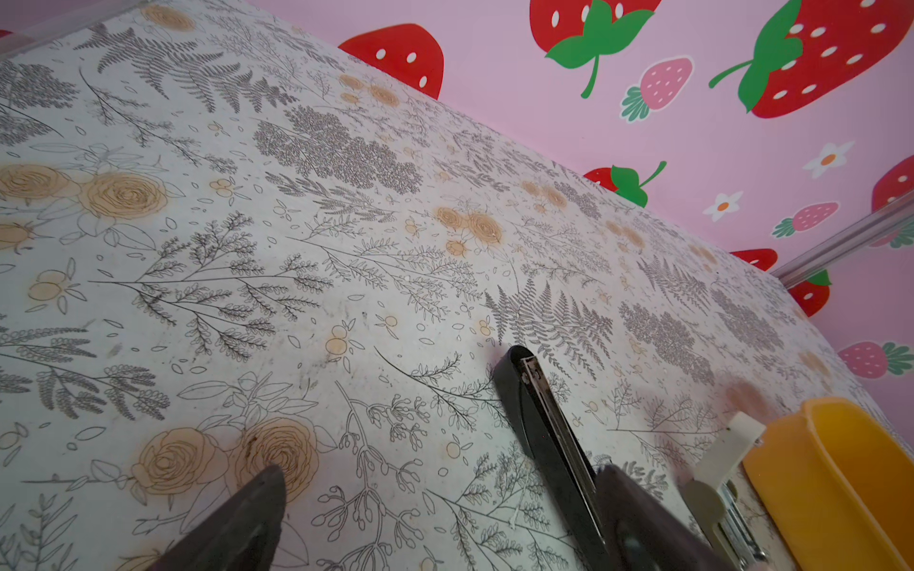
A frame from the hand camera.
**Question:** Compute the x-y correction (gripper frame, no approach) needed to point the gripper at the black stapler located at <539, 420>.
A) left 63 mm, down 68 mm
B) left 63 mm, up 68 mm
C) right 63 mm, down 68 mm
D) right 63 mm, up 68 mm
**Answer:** C

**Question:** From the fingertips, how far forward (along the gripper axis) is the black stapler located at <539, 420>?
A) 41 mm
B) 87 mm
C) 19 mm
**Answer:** B

